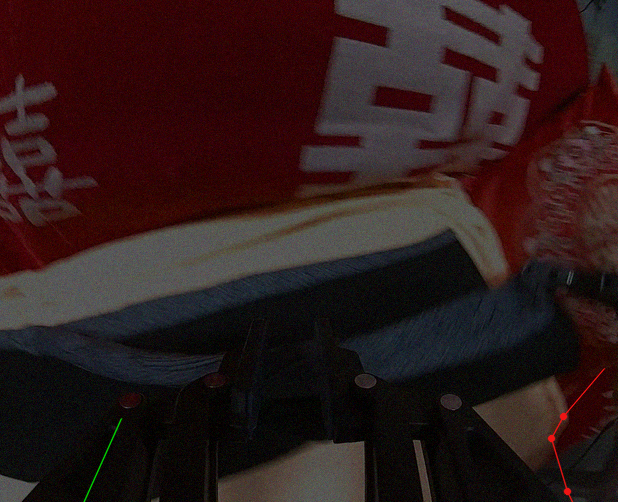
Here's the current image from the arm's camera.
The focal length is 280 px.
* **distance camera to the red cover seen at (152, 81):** 13.3 centimeters.
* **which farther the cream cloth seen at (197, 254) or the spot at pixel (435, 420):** The cream cloth seen at (197, 254).
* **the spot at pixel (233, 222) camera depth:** 26.3 centimeters.
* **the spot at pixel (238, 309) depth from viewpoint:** 23.2 centimeters.
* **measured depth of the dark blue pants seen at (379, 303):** 25.7 centimeters.
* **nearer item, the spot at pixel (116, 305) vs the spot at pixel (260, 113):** The spot at pixel (260, 113).
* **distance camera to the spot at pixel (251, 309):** 23.4 centimeters.
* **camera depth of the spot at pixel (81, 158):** 14.3 centimeters.
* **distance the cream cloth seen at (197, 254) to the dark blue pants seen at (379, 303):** 17.8 centimeters.
